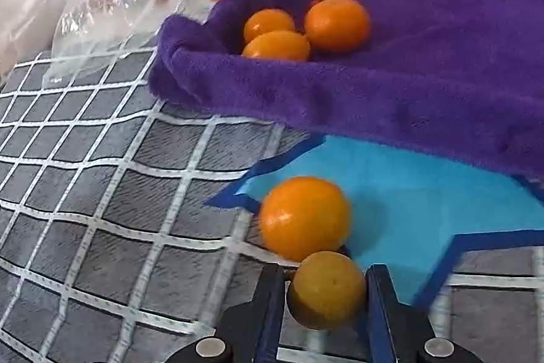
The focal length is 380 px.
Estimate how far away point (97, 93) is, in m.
0.25
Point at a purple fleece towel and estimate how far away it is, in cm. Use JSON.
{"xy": [465, 69], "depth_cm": 20.6}
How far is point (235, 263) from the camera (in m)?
0.15
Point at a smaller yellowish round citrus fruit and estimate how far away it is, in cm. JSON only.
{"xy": [325, 297], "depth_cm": 10.8}
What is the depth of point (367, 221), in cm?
15.8
